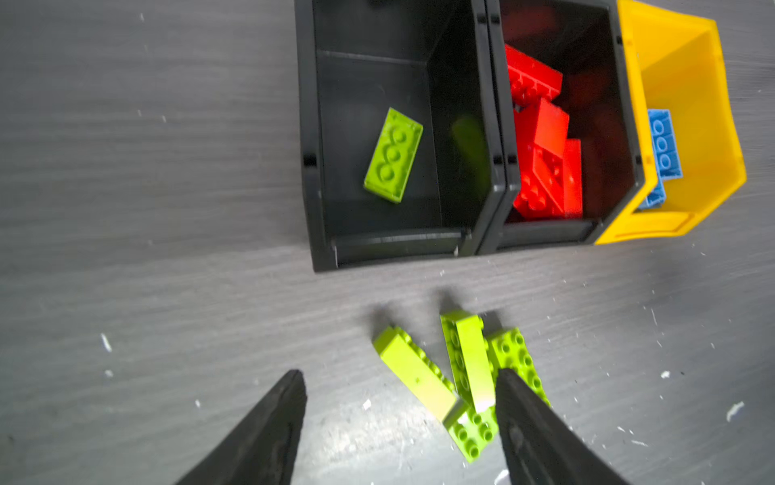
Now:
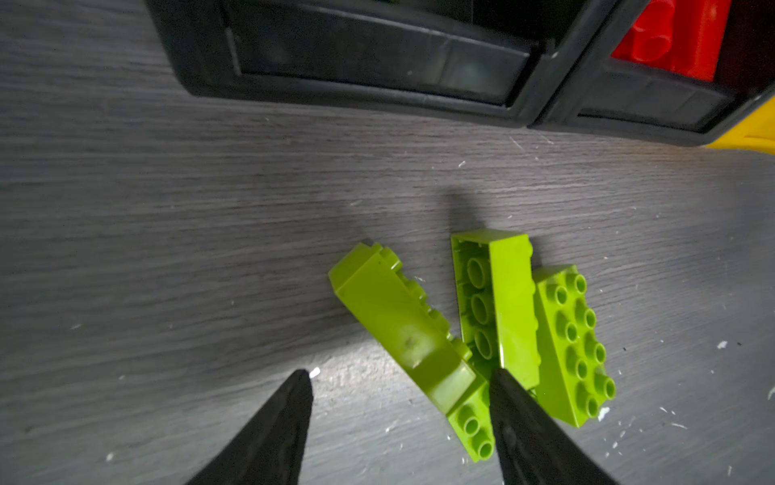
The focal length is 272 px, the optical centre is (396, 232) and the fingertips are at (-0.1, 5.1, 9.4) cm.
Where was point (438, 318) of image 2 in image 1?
[433, 366]
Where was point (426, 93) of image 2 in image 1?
[416, 255]
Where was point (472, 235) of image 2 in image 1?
[450, 316]
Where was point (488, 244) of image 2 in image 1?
[455, 322]
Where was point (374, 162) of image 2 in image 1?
[393, 281]
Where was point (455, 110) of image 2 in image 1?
[431, 258]
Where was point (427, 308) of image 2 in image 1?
[426, 361]
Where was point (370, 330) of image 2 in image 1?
[396, 374]
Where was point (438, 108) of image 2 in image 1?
[422, 260]
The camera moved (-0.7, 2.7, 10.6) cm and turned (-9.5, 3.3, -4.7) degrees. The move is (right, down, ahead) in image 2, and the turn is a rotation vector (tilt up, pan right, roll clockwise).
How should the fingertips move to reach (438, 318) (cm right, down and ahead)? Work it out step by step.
In image 1: (433, 366)
Lens distortion: small
Corrected for the turn = (433, 366) rotated by (9.5, -3.3, 4.7) degrees = (407, 315)
Disparity in x = 407 - 438 = -31 px
Pixels from centre = 407 - 396 = 11 px
Depth = (focal length × move right - pixels from centre × move ahead) / disparity = (272 × (-0.7) - 11 × 10.6) / (-31) = (-190.4 - 116.6) / (-31) = -307 / (-31) = 9.9 cm
Right of the camera ≈ 1.5 cm
Down from the camera ≈ 2.9 cm
From the fingertips = (right, down, depth) - fingertips = (1.5, 2.9, 9.9) - (-0.1, 5.1, 9.4) = (1.6, -2.2, 0.5) cm
Would closing now pinch that exact spot? maybe
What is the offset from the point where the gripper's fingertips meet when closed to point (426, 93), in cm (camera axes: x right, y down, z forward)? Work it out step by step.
In image 1: (416, 255)
Lens distortion: small, but non-square pixels can throw off triangulation
Estimated depth ≈ 9.4 cm
Right of the camera ≈ 1.0 cm
Down from the camera ≈ -4.5 cm
From the fingertips = (right, down, depth) - fingertips = (1.0, -4.5, 9.4) - (-0.1, 5.1, 9.4) = (1.1, -9.6, 0.0) cm
Would closing now pinch that exact spot? no
